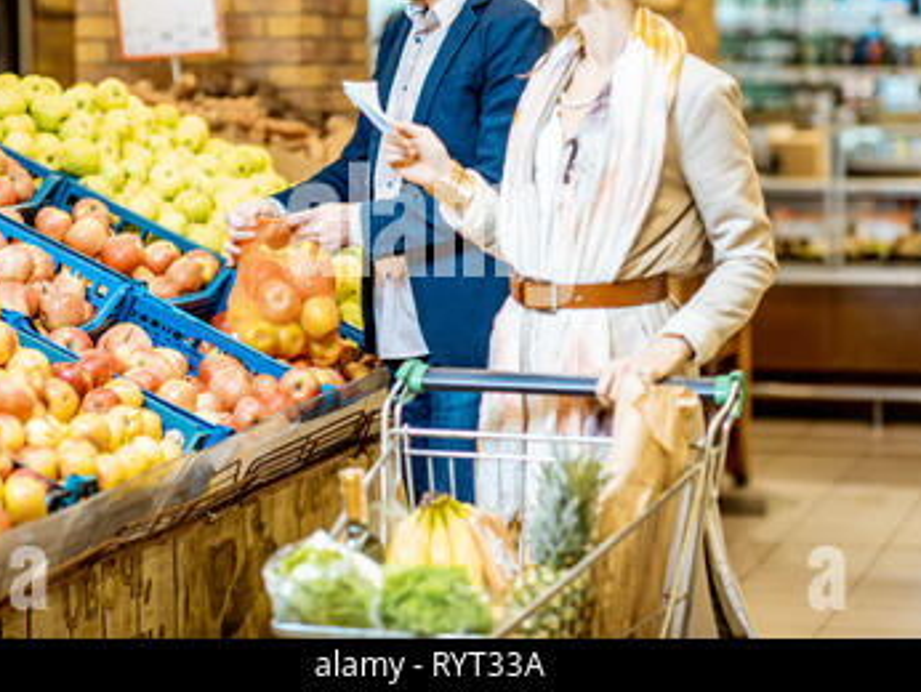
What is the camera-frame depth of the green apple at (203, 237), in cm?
462.9
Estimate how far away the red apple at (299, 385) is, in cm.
367.8
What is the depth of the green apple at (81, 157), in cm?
478.5
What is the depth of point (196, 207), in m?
4.699
